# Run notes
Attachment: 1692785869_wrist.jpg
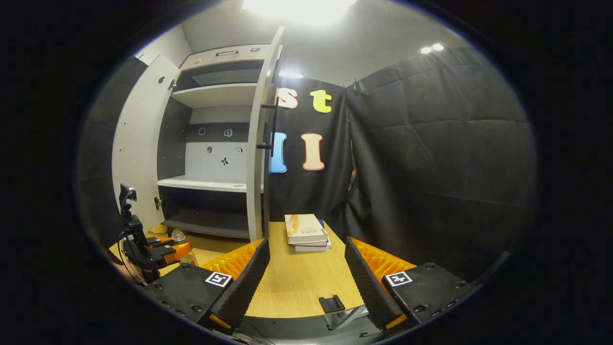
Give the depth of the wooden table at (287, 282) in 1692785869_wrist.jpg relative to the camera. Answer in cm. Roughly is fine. The camera is 44 cm from the wooden table at (287, 282) in 1692785869_wrist.jpg.
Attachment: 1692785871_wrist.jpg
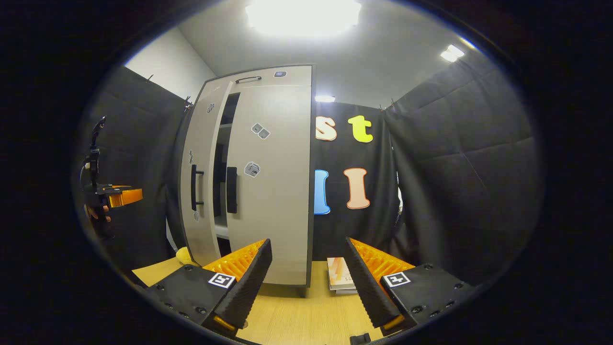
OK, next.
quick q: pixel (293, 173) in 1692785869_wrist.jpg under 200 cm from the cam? yep
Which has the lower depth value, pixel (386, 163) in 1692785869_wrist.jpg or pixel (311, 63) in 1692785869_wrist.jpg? Looks like pixel (386, 163) in 1692785869_wrist.jpg.
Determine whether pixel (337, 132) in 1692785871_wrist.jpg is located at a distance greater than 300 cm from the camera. nope
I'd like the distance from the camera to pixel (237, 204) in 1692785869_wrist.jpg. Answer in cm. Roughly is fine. Its depth is about 77 cm.
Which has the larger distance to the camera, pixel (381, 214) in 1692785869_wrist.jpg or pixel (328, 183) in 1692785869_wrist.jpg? Pixel (328, 183) in 1692785869_wrist.jpg, by depth.
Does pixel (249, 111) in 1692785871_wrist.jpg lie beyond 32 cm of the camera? yep
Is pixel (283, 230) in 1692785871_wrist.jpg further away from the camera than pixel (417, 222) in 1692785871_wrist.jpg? nope
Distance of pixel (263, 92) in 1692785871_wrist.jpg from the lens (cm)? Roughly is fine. Close to 50 cm.
